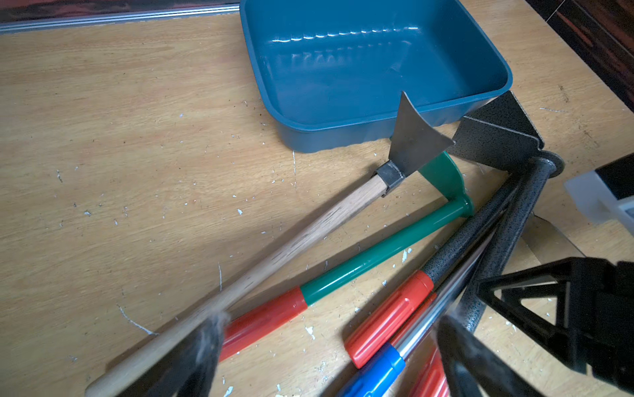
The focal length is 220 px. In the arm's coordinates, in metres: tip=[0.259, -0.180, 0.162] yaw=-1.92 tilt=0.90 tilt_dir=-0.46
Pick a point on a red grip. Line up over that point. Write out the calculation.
Red grip: at (277, 320)
Going straight down, the gripper lands at: (301, 314)
Error right in the image ≈ -0.024 m
Error up in the image ≈ -0.004 m
Image right, in the arm's axes = (cos(yaw), sin(yaw)) = (cos(-1.92), sin(-1.92)) = (-0.342, -0.940)
Image up, in the arm's axes = (-sin(yaw), cos(yaw)) = (0.940, -0.342)
Move = error right × image right + error up × image up = -0.024 × (-0.342, -0.940) + (-0.004) × (0.940, -0.342) = (0.004, 0.024) m
New position = tip + move = (0.259, -0.180) + (0.004, 0.024) = (0.263, -0.156) m
Distance to move = √(0.004² + 0.024²) = 0.024 m
Lined up before moving (within 0.02 m)? 0.024 ≥ 0.02, so no
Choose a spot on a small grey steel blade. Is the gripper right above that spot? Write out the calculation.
Small grey steel blade: at (417, 140)
Going straight down, the gripper lands at: (301, 314)
Error right in the image ≈ 0.105 m
Error up in the image ≈ 0.146 m
Image right, in the arm's axes = (cos(yaw), sin(yaw)) = (cos(-1.92), sin(-1.92)) = (-0.342, -0.940)
Image up, in the arm's axes = (-sin(yaw), cos(yaw)) = (0.940, -0.342)
Move = error right × image right + error up × image up = 0.105 × (-0.342, -0.940) + 0.146 × (0.940, -0.342) = (0.101, -0.149) m
New position = tip + move = (0.259, -0.180) + (0.101, -0.149) = (0.360, -0.329) m
Distance to move = √(0.101² + (-0.149)²) = 0.180 m
Lined up (within 0.02 m)? 0.180 ≥ 0.02, so no
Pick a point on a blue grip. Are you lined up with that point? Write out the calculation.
Blue grip: at (374, 371)
Going straight down, the gripper lands at: (301, 314)
Error right in the image ≈ 0.069 m
Error up in the image ≈ -0.045 m
Image right, in the arm's axes = (cos(yaw), sin(yaw)) = (cos(-1.92), sin(-1.92)) = (-0.342, -0.940)
Image up, in the arm's axes = (-sin(yaw), cos(yaw)) = (0.940, -0.342)
Move = error right × image right + error up × image up = 0.069 × (-0.342, -0.940) + (-0.045) × (0.940, -0.342) = (-0.066, -0.049) m
New position = tip + move = (0.259, -0.180) + (-0.066, -0.049) = (0.193, -0.229) m
Distance to move = √((-0.066)² + (-0.049)²) = 0.082 m
Lined up (within 0.02 m)? 0.082 ≥ 0.02, so no
